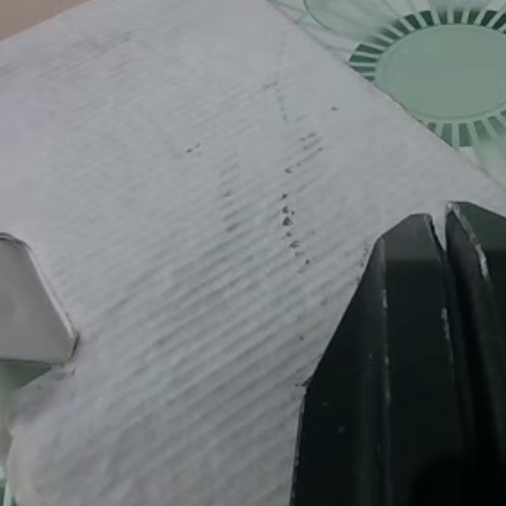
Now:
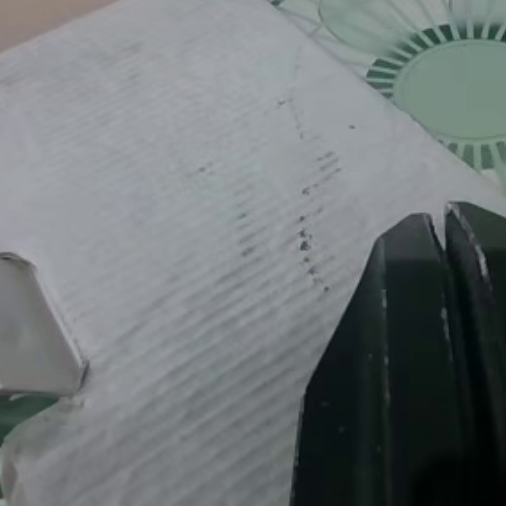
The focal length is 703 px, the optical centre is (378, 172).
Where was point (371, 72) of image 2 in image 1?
[353, 56]
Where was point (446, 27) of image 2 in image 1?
[426, 13]
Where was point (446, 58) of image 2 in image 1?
[426, 42]
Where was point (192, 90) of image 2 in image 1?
[174, 82]
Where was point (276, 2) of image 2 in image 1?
out of view
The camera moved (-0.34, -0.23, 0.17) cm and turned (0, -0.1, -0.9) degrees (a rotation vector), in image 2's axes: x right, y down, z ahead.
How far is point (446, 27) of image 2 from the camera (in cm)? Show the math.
In image 1: (426, 13)
Lens distortion: small
Corrected for the turn = (426, 13) rotated by (0, 0.1, 0.9) degrees = (430, 14)
Shift in x = 430 − 446 = -16 px
Pixels from centre = 430 − 378 = 52 px
Depth = (focal length × move right − pixels from centre × move ahead) ÷ shift = (703 × (-0.34) − 52 × 0.17) ÷ (-16) = (-239.02 − 8.84) ÷ (-16) = -247.86 ÷ (-16) = 15.5 cm
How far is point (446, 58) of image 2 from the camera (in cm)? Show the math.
In image 1: (426, 42)
Lens distortion: small
Corrected for the turn = (426, 42) rotated by (0, 0.1, 0.9) degrees = (429, 43)
Shift in x = 429 − 446 = -17 px
Pixels from centre = 429 − 378 = 51 px
Depth = (focal length × move right − pixels from centre × move ahead) ÷ shift = (703 × (-0.34) − 51 × 0.17) ÷ (-17) = (-239.02 − 8.67) ÷ (-17) = -247.69 ÷ (-17) = 14.6 cm
